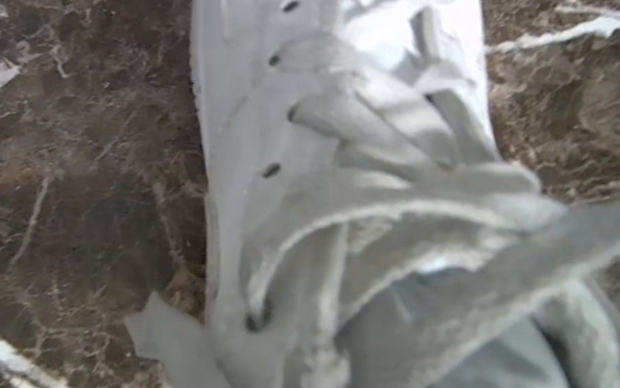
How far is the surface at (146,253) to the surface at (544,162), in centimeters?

17.8 cm

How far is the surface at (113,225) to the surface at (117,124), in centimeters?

4.1 cm

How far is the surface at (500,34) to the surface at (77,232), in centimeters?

21.2 cm

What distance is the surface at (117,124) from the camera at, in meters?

0.187 m

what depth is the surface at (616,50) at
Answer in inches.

10.0 in

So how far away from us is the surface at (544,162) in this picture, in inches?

9.2 in

